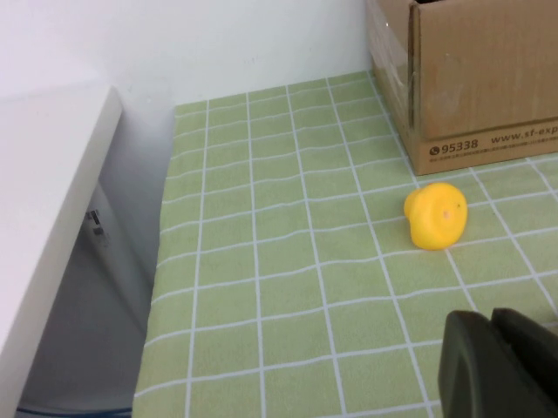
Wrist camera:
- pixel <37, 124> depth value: 57.0 cm.
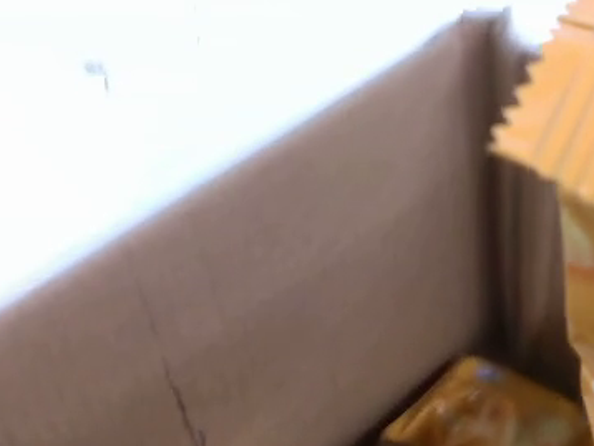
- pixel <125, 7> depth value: 30.9 cm.
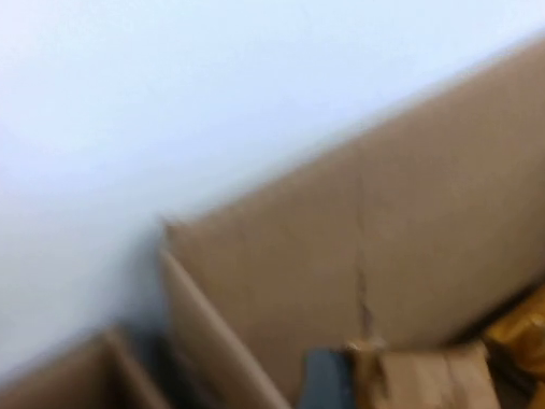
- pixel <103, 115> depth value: 21.6 cm.
